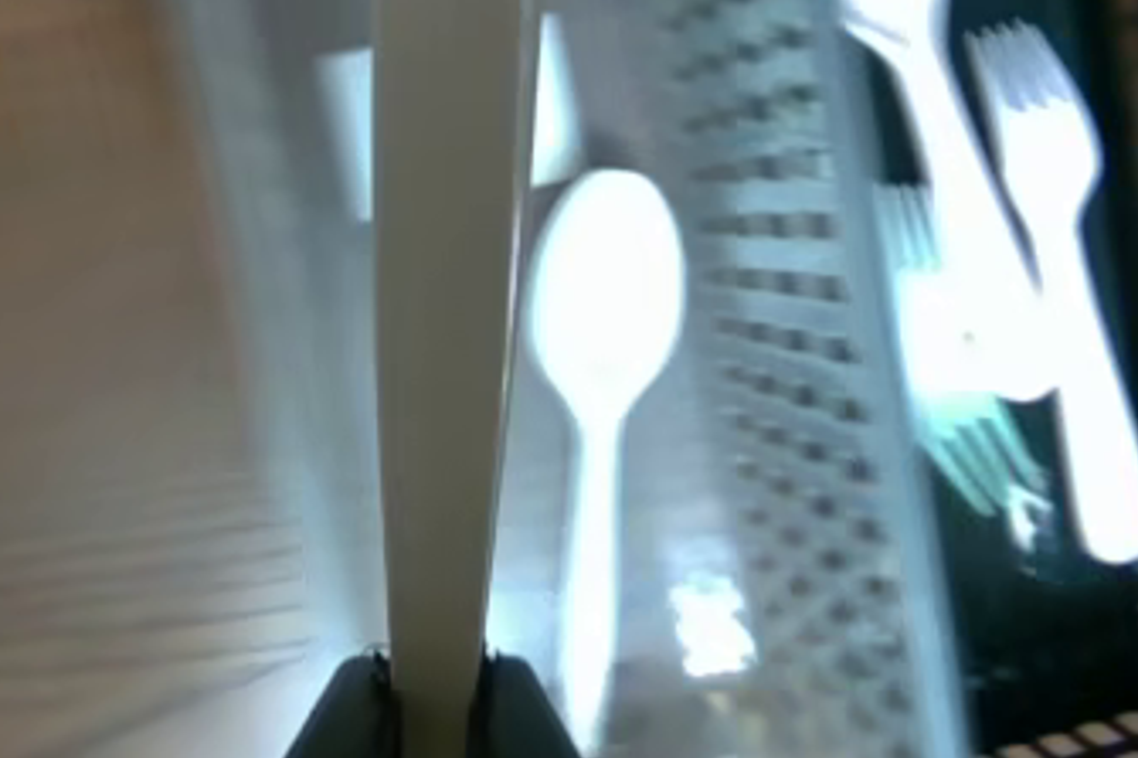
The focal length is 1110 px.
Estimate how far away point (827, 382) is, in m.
0.25
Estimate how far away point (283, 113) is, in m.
0.29
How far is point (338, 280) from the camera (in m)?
0.30
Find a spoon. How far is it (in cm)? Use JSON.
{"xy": [602, 307], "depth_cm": 30.4}
